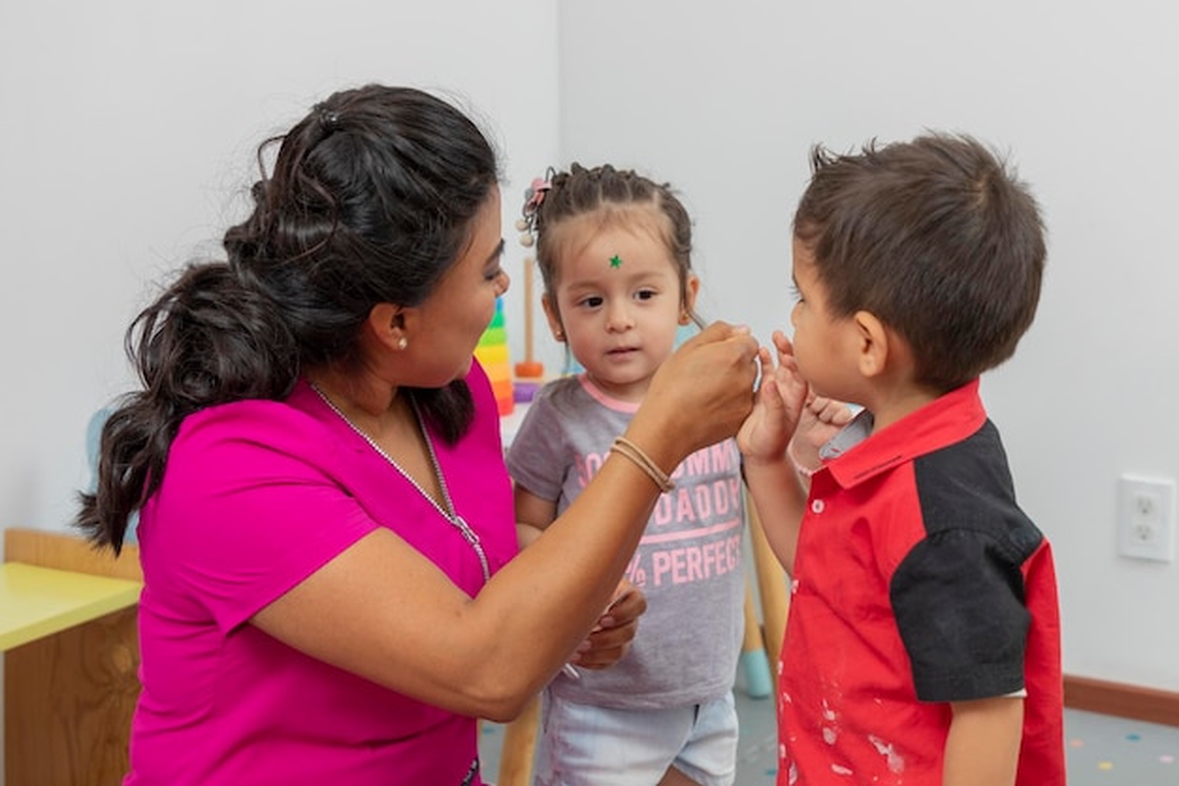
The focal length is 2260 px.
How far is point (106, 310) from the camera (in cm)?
217.1
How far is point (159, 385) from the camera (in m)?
1.50
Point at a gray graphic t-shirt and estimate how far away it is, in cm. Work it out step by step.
Position in the image: (662, 560)
Endpoints: (575, 379), (714, 696)
Apparent size = sqrt((714 - 575)^2 + (696 - 379)^2) = 346 px
Real size ≈ 28.0 cm
Depth = focal length * real size / apparent size = 2260 * 28.0 / 346 = 182.9 cm
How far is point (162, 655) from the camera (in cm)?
150.8
